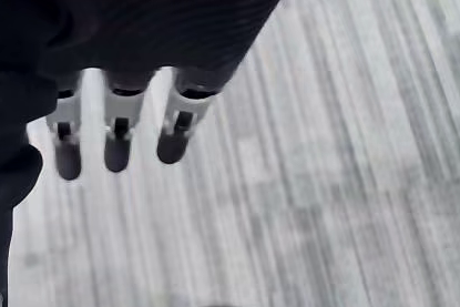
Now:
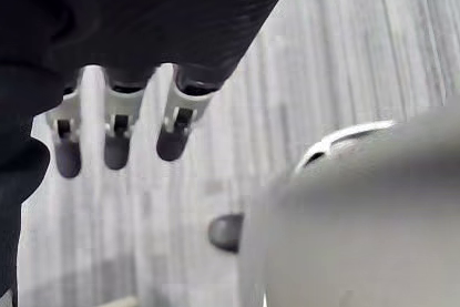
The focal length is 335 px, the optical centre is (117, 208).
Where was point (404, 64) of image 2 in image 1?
hidden
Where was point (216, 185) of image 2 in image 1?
[37, 257]
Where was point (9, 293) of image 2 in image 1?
on the gripper
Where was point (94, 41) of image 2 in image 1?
on the gripper
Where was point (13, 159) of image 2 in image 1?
on the gripper
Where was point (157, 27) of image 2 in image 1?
on the gripper
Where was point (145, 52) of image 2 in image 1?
on the gripper
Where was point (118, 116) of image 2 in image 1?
on the gripper
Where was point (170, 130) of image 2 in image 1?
on the gripper
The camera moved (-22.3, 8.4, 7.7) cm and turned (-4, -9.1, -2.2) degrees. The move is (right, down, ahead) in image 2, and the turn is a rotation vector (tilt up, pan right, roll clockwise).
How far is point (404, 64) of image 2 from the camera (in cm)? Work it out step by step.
Match in image 1: hidden, so can't triangulate
Depth by eye ~ 50.2 cm
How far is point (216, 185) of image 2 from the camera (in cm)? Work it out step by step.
Match in image 1: (37, 257)
Lens distortion: small
Without the rotation = (37, 257) rotated by (4, 9.1, 2.2) degrees = (91, 230)
Parallax in x = 91 - 216 = -125 px
Pixels from centre = 91 - 117 = -26 px
Depth = (focal length * move right - pixels from centre * move ahead) / parallax = (335 * (-22.3) - (-26) * 7.7) / (-125) = (-7470.5 - (-200.2)) / (-125) = -7270.3 / (-125) = 58.2 cm
